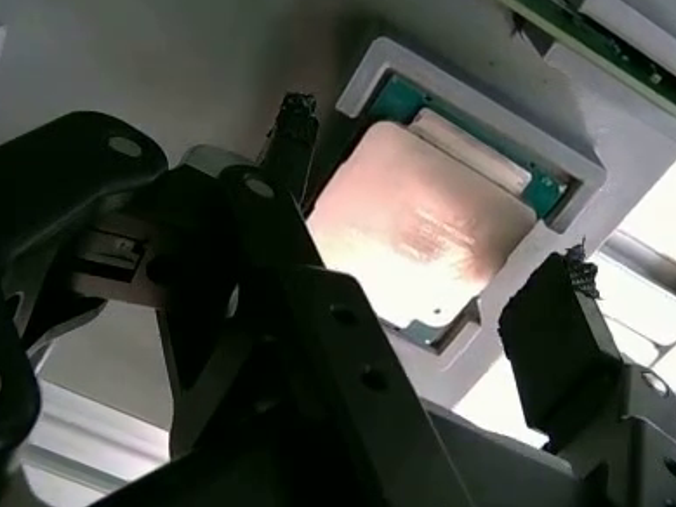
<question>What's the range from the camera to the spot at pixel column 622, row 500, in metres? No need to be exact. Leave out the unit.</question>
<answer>0.08</answer>
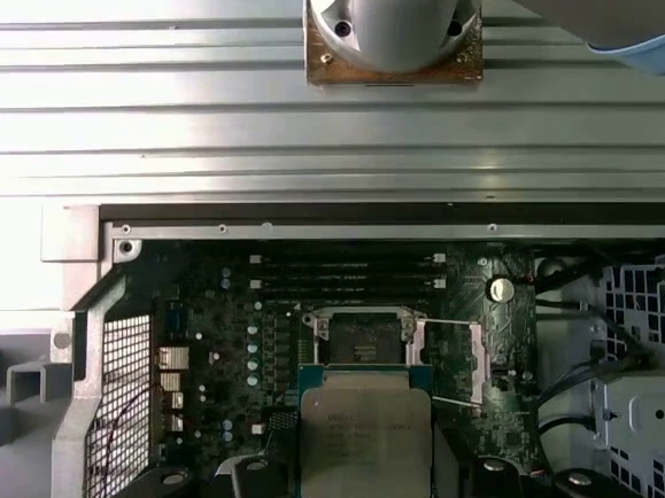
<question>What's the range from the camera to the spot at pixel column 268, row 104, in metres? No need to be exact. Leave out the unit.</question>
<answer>0.41</answer>
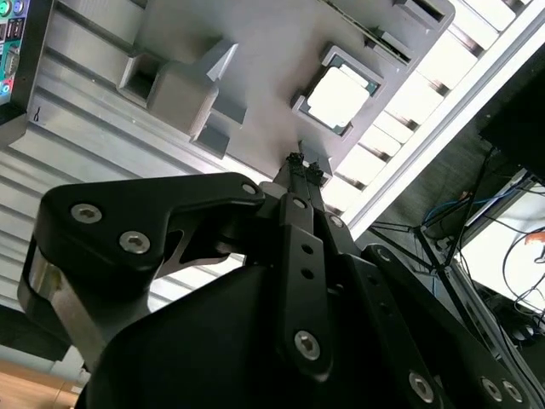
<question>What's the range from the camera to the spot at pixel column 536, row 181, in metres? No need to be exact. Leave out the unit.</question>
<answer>1.13</answer>
